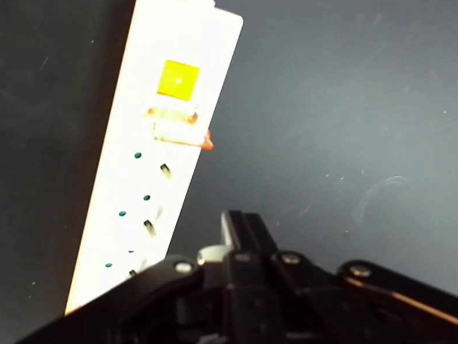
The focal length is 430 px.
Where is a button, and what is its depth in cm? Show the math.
Pixel: (178, 80)
Opposite edges: (173, 98), (182, 63)
Apparent size = √((182 - 173)² + (98 - 63)²) = 36 px
True size ≈ 1.8 cm
Depth = focal length · true size / apparent size = 430 · 1.8 / 36 = 21.5 cm
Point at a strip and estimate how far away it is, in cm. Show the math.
Pixel: (118, 174)
Opposite edges: (104, 139), (196, 162)
Apparent size = √((196 - 104)² + (162 - 139)²) = 95 px
True size ≈ 5.5 cm
Depth = focal length · true size / apparent size = 430 · 5.5 / 95 = 24.9 cm
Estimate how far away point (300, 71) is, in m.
0.290
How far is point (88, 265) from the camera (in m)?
0.286
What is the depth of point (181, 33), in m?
0.212
